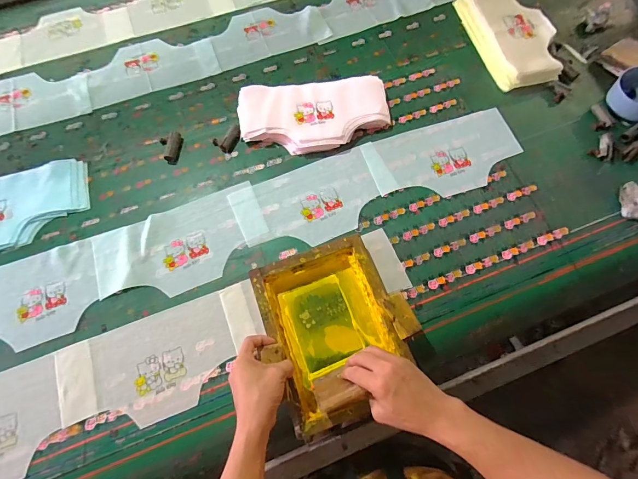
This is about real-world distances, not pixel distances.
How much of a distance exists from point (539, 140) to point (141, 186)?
0.846 meters

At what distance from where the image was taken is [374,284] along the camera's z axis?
0.567 metres

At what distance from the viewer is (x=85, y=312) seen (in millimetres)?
582

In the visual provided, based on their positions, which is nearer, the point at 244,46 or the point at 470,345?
the point at 470,345

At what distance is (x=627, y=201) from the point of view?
64.1 centimetres

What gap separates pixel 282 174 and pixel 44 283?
0.481m

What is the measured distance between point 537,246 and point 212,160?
0.662m

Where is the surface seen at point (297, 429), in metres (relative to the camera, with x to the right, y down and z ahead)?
(-0.031, 0.271, 0.475)

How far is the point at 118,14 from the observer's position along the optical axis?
884mm

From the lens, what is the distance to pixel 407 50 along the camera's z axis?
80.8cm

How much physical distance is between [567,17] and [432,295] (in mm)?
821

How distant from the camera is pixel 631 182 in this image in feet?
2.111

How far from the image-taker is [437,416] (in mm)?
405

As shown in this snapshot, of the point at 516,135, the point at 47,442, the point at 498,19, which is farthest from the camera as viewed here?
the point at 498,19

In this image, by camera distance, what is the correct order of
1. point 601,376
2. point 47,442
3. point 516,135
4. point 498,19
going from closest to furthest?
point 47,442 < point 516,135 < point 498,19 < point 601,376

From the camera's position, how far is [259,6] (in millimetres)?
880

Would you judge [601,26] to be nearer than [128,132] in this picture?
No

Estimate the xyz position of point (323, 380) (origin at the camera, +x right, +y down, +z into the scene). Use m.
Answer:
(0.007, 0.210, 0.497)

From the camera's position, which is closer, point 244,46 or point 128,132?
point 128,132

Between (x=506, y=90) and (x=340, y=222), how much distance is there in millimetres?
488

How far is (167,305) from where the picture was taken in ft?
1.929

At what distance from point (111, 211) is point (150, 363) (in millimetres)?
318

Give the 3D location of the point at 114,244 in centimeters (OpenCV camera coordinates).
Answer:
(-38.8, 1.0, 63.1)
